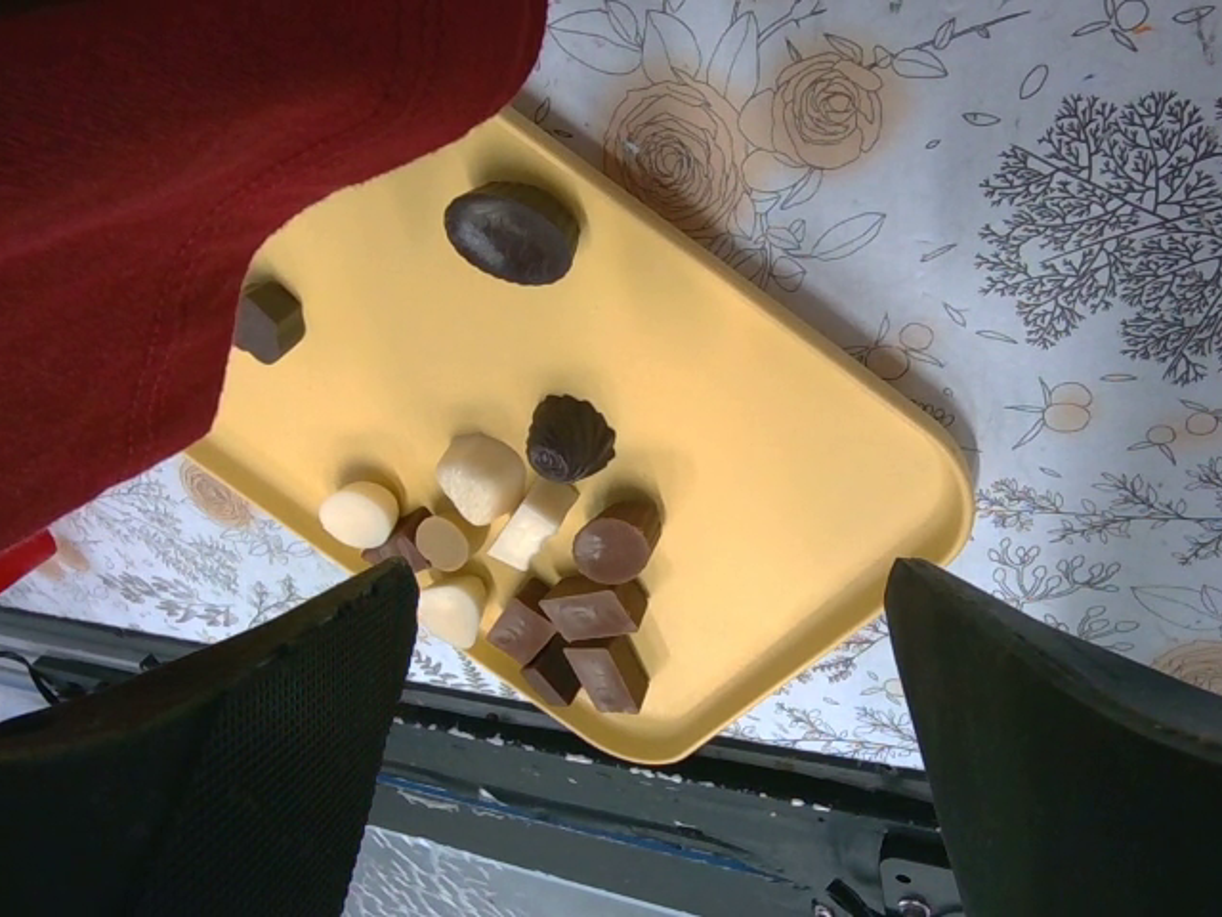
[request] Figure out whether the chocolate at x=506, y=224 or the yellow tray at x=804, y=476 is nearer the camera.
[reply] The chocolate
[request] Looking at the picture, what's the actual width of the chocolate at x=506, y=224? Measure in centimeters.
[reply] 3.6 centimeters
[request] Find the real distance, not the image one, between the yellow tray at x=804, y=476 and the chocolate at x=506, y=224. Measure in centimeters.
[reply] 11.3 centimeters
